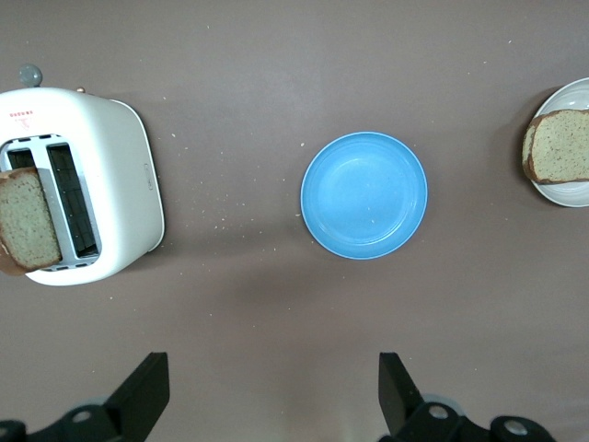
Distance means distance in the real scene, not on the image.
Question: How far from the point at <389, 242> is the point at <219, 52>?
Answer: Roughly 39.0 cm.

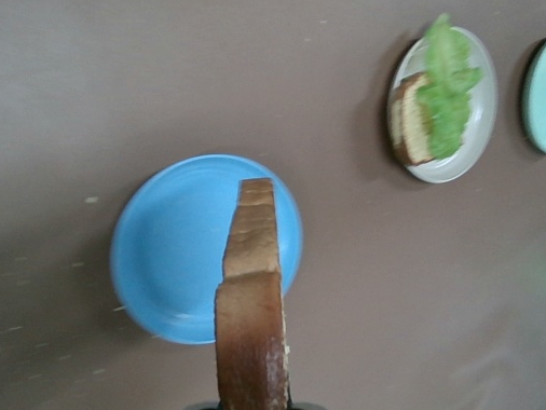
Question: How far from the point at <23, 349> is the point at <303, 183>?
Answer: Roughly 32.7 cm.

